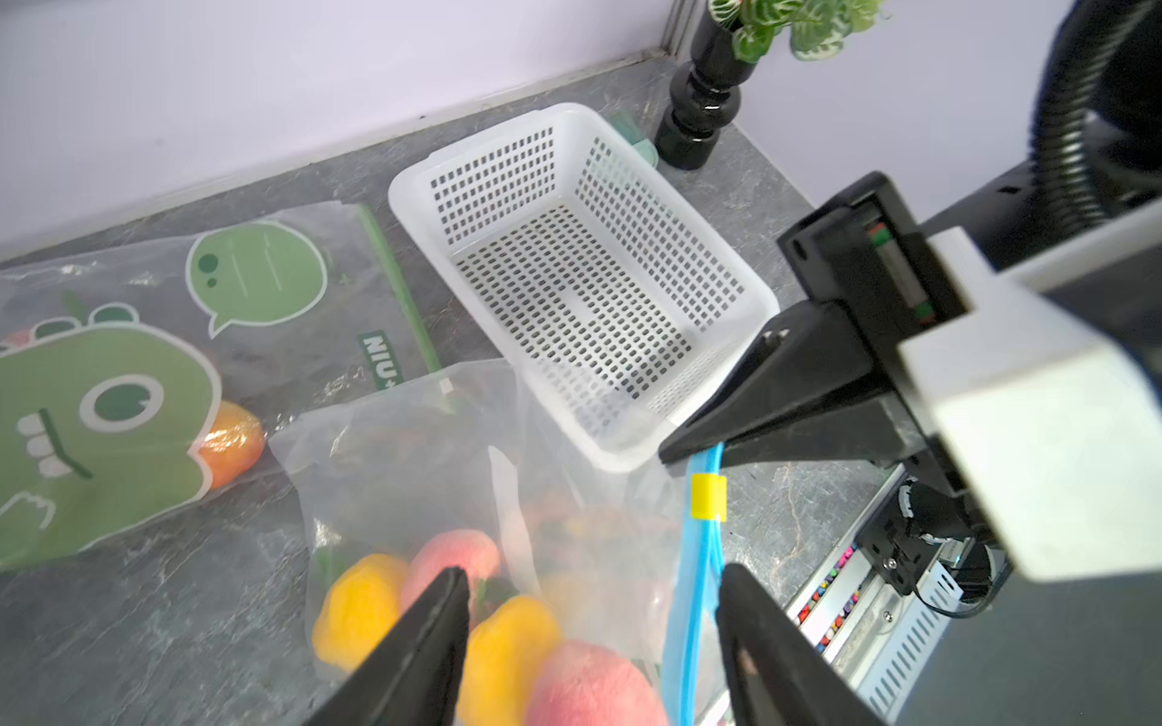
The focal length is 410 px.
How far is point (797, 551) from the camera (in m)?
0.437
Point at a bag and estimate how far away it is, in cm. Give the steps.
Pixel: (171, 346)
Opposite edges: (170, 238), (223, 486)
Apparent size = sqrt((223 - 170)^2 + (486 - 238)^2) = 254 px
Physical size: about 21.4 cm
Depth = focal length * physical size / apparent size = 410 * 21.4 / 254 = 34.5 cm
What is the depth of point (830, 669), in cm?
6.7
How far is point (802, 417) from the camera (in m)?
0.130
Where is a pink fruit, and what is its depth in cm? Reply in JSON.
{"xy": [457, 550], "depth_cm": 26.8}
